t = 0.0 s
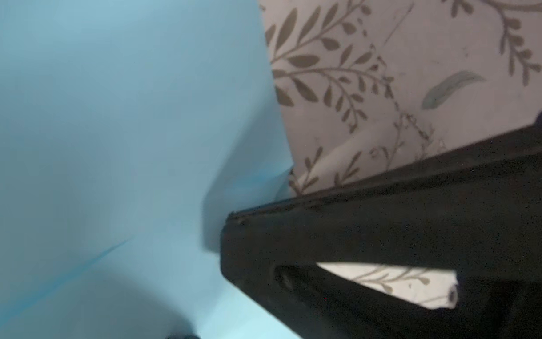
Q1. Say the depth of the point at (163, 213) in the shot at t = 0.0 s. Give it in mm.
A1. 77mm

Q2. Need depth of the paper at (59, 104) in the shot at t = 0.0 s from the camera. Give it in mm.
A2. 58mm

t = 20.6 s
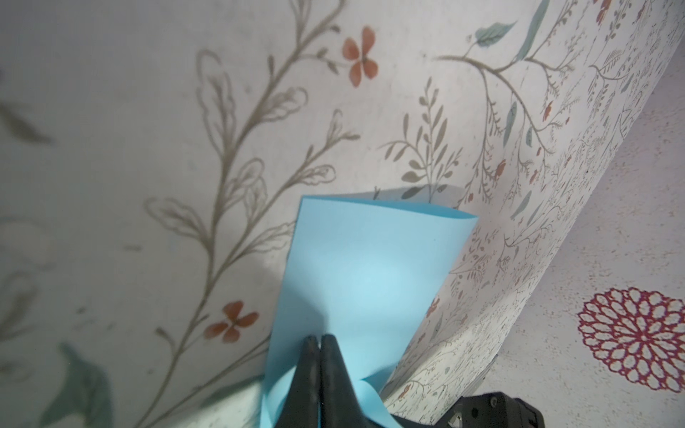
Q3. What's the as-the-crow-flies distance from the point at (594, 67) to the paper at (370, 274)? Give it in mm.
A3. 233mm

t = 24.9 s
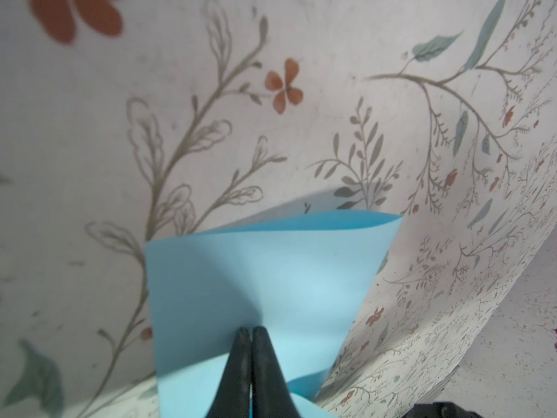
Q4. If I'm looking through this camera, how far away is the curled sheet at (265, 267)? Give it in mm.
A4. 82mm

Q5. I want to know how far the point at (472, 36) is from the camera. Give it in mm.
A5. 102mm

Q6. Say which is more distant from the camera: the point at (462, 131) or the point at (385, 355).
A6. The point at (385, 355)

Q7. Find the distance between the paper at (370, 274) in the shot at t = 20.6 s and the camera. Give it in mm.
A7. 95mm

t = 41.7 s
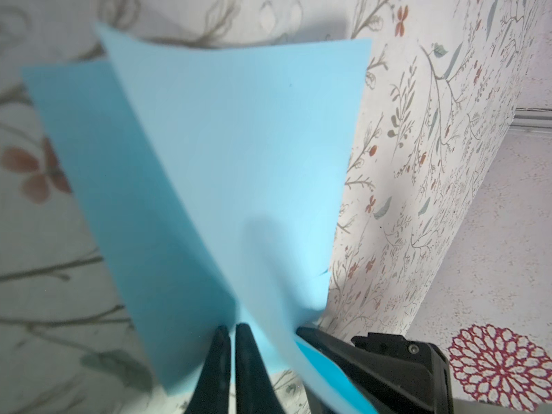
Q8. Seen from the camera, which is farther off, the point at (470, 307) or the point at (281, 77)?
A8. The point at (470, 307)

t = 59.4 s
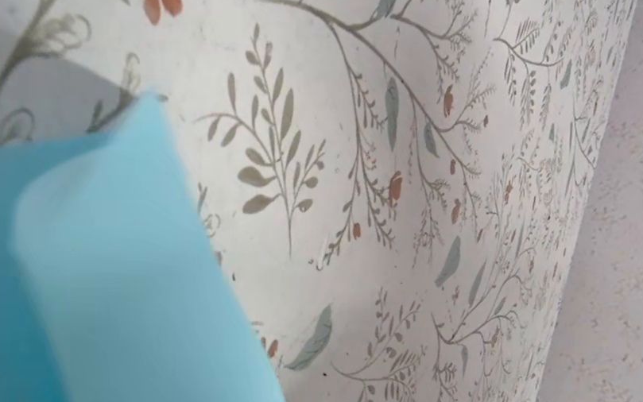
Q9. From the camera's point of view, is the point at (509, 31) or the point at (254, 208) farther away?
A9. The point at (509, 31)

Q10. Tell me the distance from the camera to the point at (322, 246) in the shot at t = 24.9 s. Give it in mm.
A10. 92mm

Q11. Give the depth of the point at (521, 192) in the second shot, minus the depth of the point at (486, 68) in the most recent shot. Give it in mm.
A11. -97mm

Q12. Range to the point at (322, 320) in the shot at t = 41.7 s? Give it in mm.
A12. 177mm

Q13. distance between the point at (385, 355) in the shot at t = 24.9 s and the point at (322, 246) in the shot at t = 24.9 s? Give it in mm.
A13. 193mm

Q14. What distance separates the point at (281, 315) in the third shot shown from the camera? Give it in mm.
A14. 99mm

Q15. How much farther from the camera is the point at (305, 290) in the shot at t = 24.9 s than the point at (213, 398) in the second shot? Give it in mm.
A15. 23mm

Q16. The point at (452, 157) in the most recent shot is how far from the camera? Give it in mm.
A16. 264mm

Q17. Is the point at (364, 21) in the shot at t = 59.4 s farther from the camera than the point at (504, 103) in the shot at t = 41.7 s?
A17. No

